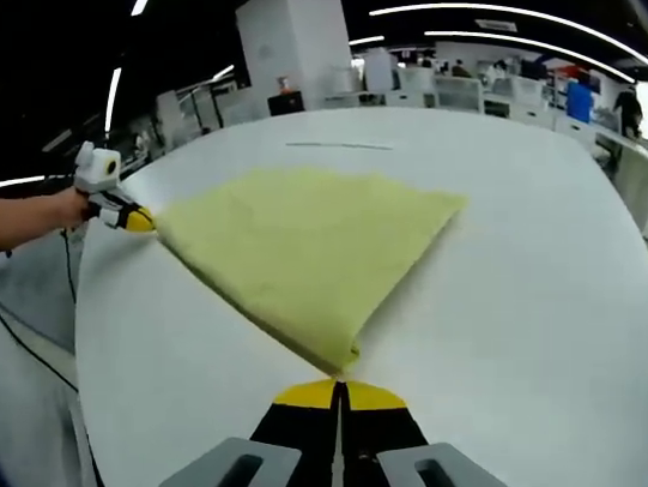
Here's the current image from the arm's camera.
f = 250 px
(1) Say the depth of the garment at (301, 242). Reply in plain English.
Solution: The depth is 0.214 meters.
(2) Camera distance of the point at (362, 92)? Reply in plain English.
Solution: 2.240 meters.
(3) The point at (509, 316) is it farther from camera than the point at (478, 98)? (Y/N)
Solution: N.
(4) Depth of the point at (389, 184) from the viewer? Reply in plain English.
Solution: 0.278 meters or so.
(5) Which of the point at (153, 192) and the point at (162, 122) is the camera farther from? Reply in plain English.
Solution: I think the point at (162, 122).
